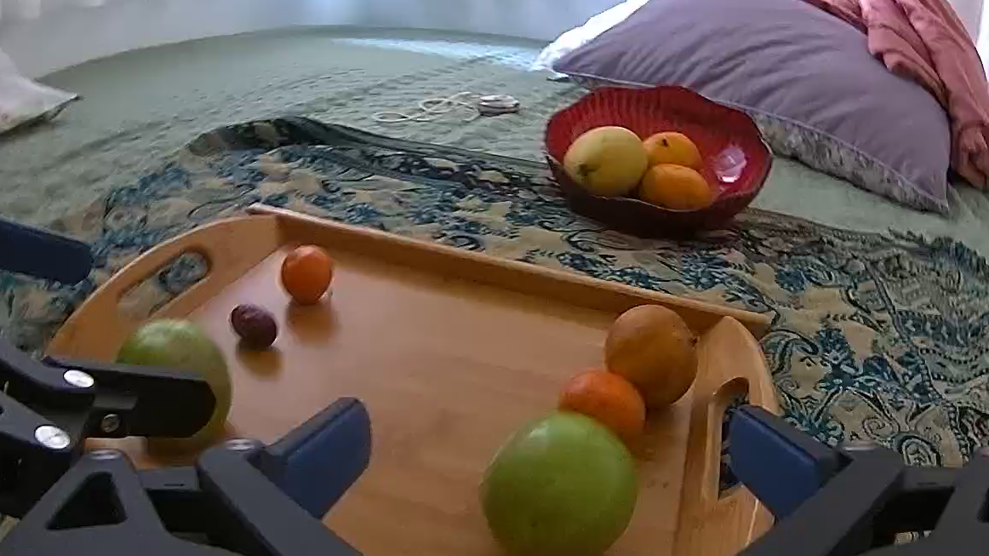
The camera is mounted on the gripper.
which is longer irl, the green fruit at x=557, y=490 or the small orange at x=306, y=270 the green fruit
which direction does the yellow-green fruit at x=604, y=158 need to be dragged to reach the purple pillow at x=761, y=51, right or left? right
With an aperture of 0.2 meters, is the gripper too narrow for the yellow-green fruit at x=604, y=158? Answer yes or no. no
